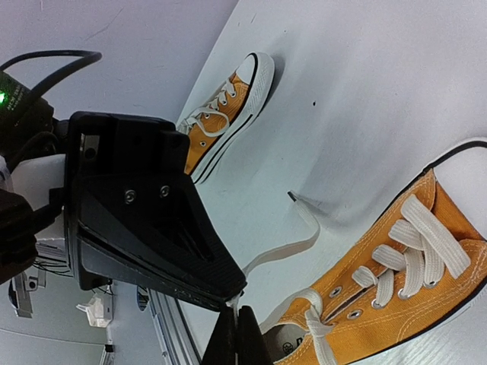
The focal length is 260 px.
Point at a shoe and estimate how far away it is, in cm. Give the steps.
Position in the image: (214, 125)
Endpoints: (208, 100), (244, 129)
Size in pixels = √((244 − 208)² + (129 − 100)²) = 46 px
Physical size ≈ 6.7 cm
Distance = focal length × physical size ÷ size in pixels = 260 × 6.7 ÷ 46 = 37.9 cm
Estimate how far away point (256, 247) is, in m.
0.29
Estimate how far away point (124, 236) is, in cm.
10.1
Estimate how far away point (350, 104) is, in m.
0.23
